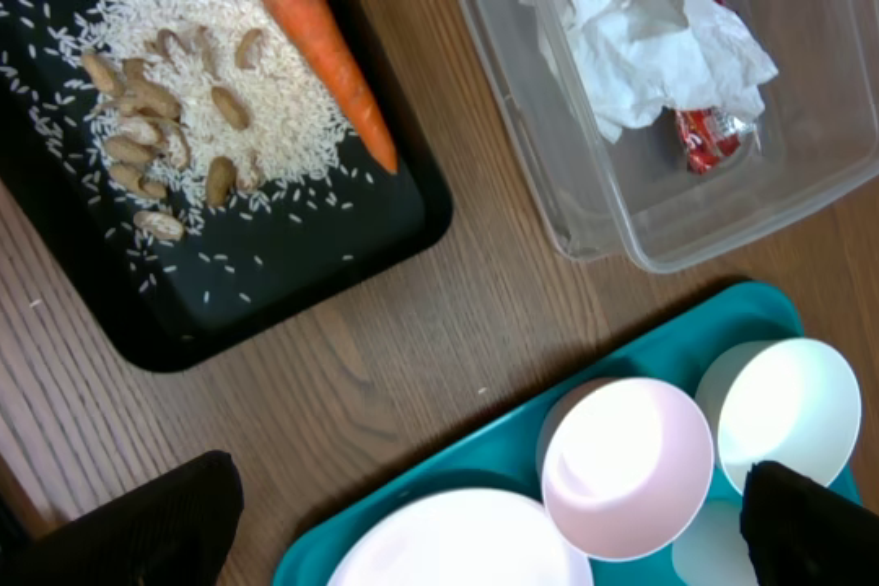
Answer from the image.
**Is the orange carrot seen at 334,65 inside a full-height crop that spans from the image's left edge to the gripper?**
yes

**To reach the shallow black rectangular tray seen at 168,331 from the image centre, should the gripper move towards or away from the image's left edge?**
towards

